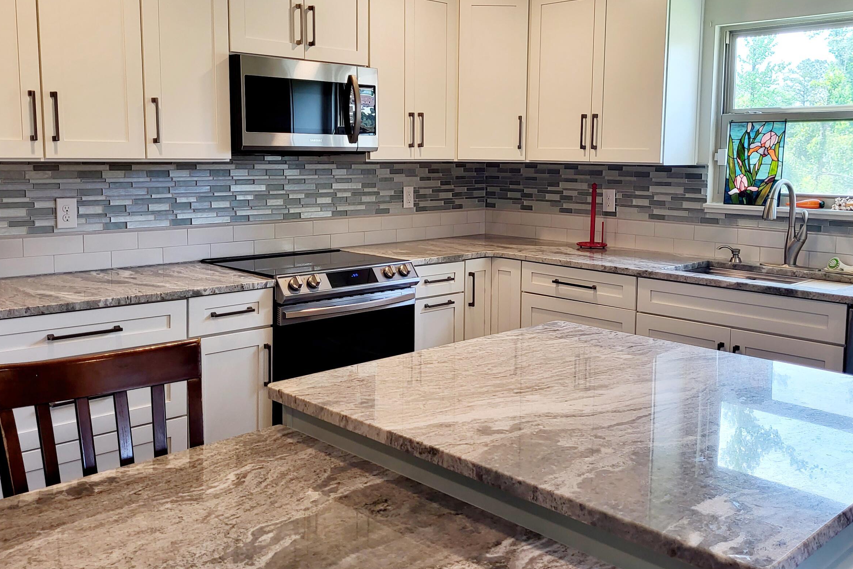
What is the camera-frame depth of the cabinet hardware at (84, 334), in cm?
280.3
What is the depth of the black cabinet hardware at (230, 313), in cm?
320.3
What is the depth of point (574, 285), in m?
3.916
